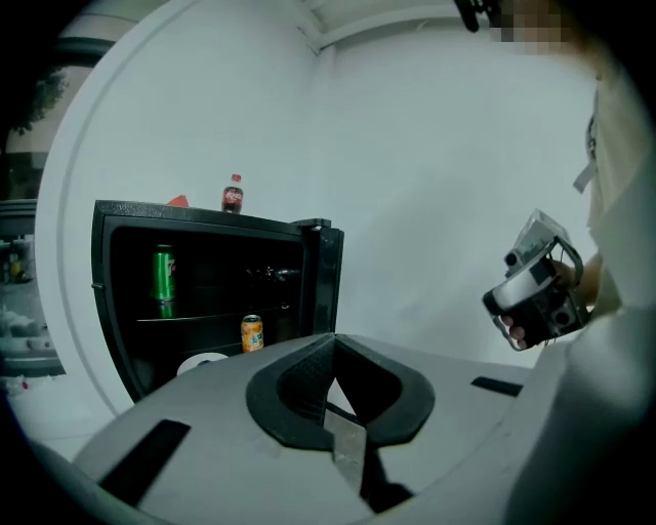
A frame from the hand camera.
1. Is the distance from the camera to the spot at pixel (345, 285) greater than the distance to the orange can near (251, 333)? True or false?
true
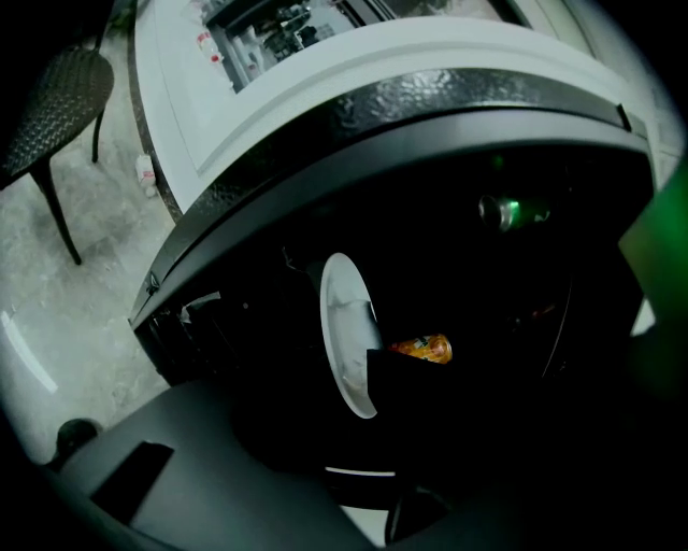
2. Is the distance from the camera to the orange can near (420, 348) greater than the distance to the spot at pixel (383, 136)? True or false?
true
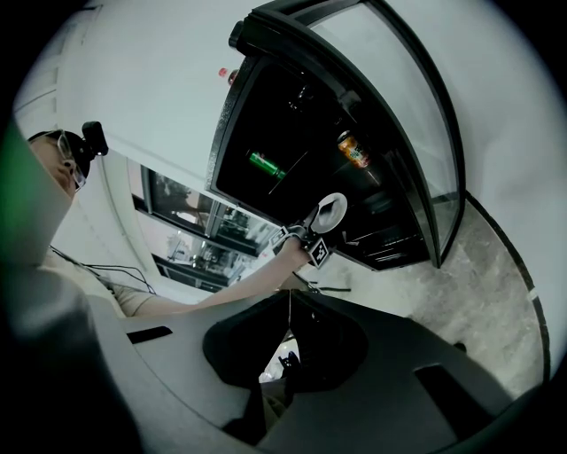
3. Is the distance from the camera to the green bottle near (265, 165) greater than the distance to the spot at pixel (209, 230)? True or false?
false
